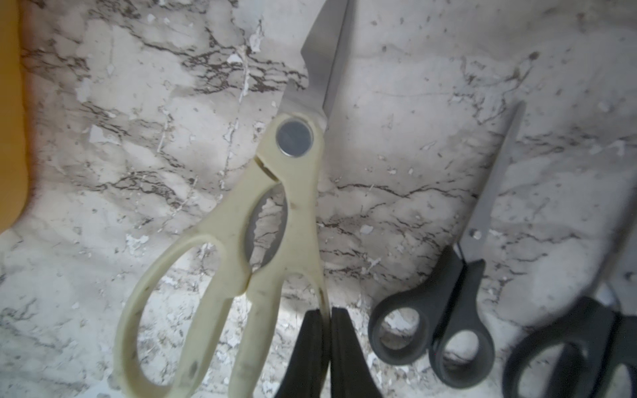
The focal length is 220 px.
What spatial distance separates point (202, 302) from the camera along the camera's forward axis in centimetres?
8.8

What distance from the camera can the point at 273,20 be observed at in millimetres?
112

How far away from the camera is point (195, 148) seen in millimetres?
121

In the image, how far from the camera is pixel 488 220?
110mm

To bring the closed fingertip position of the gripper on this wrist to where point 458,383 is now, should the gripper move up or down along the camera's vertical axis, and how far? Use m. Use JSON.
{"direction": "down", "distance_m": 0.041}

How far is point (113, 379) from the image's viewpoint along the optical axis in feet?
0.46

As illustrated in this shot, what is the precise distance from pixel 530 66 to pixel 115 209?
0.746 ft

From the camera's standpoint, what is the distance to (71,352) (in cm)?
14.0

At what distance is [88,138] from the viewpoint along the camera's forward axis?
12.5 cm

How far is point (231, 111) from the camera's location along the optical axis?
0.12 meters

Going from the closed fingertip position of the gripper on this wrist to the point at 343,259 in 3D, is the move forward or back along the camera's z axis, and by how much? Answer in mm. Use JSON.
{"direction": "forward", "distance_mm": 26}

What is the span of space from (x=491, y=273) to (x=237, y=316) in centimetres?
14.1

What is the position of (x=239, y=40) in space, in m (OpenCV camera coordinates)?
(-0.041, -0.075, 0.114)

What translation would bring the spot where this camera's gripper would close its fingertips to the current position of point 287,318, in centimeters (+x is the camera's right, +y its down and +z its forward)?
(-1.9, 1.4, 3.2)

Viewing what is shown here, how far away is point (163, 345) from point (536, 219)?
0.22 m

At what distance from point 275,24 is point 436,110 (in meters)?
0.09

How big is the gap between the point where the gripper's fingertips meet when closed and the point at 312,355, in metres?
0.03

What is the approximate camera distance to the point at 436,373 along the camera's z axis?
0.383 ft

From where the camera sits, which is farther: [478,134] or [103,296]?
[103,296]

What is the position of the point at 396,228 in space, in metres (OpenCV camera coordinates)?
(0.040, 0.015, 0.118)

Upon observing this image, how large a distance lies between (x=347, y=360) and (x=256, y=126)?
10.4cm

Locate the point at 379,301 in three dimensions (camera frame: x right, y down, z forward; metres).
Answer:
(0.033, 0.053, 0.122)
